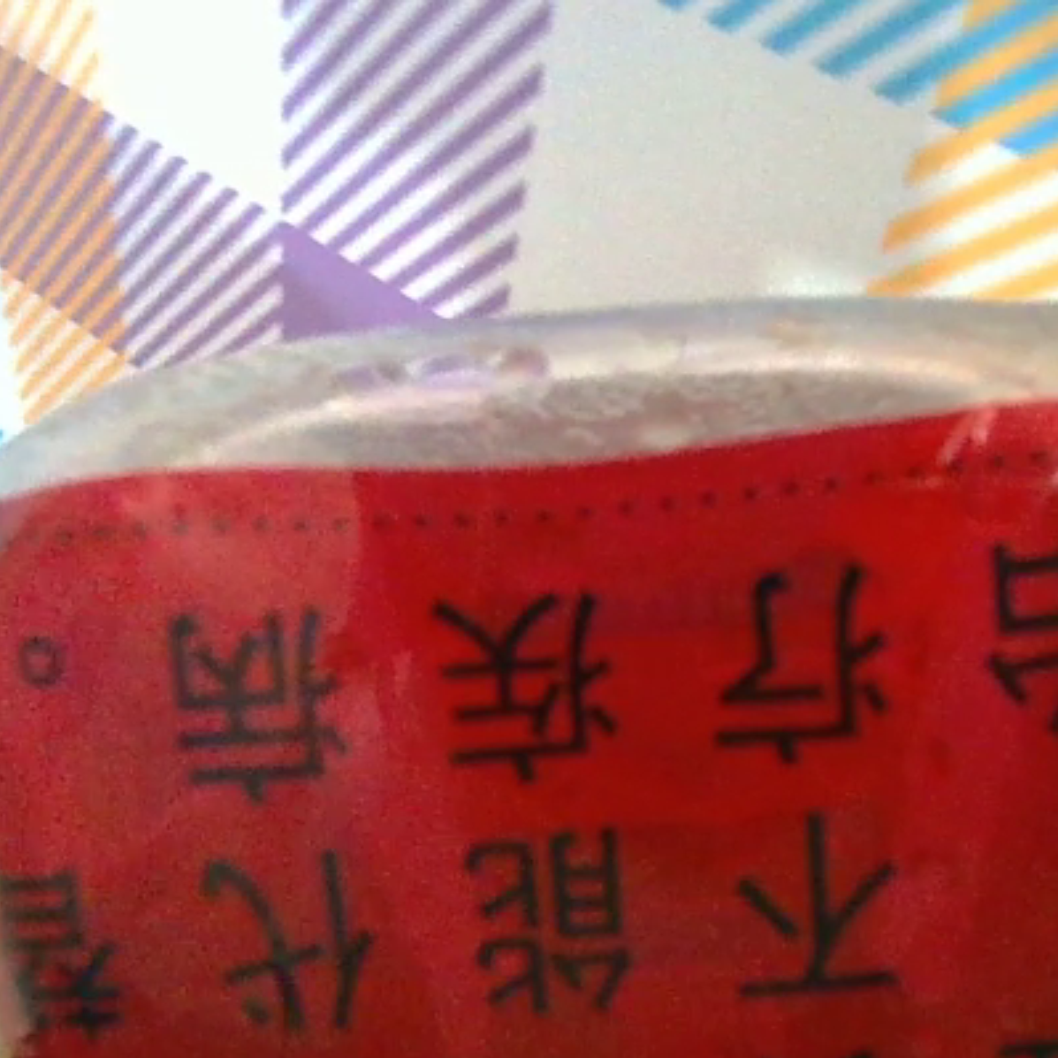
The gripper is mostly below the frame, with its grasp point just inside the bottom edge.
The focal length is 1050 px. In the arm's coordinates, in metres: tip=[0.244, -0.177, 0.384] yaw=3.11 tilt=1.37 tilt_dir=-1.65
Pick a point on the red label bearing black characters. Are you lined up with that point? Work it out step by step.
Red label bearing black characters: at (597, 849)
Going straight down, the gripper lands at: (680, 1032)
Gap right in the image ≈ -0.015 m
Gap up in the image ≈ -0.015 m (as if seen from straight overhead; perspective puts the point's pixel above the landing spot)
Image right, in the arm's axes = (cos(yaw), sin(yaw)) = (cos(3.11), sin(3.11)) = (-1.000, 0.032)
Image up, in the arm's axes = (-sin(yaw), cos(yaw)) = (-0.032, -1.000)
Move = gap right × image right + gap up × image up = -0.015 × (-1.000, 0.032) + (-0.015) × (-0.032, -1.000) = (0.015, 0.015) m
Goal = tip + move = (0.244, -0.177) + (0.015, 0.015) = (0.259, -0.162) m
Length of the move = √(0.015² + 0.015²) = 0.021 m
Lined up (within 0.02 m)? 0.021 ≥ 0.02, so no
